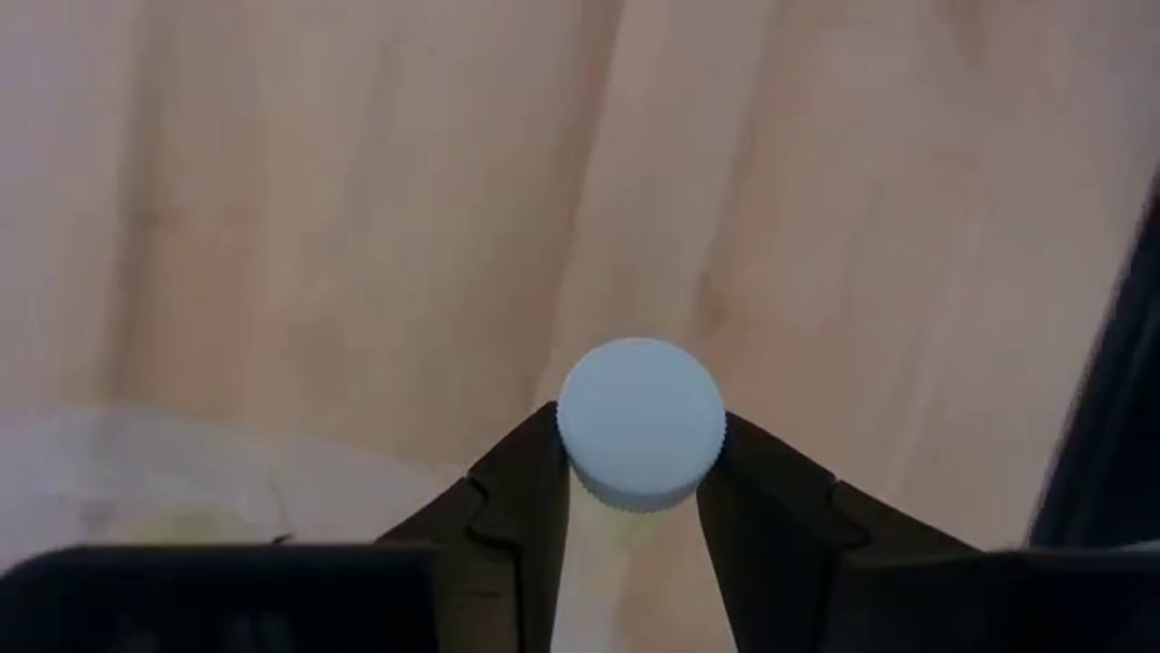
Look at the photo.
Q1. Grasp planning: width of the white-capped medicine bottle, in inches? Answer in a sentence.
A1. I'd estimate 1.0 inches.

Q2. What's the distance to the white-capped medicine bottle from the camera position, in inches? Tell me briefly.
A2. Somewhere near 3.4 inches.

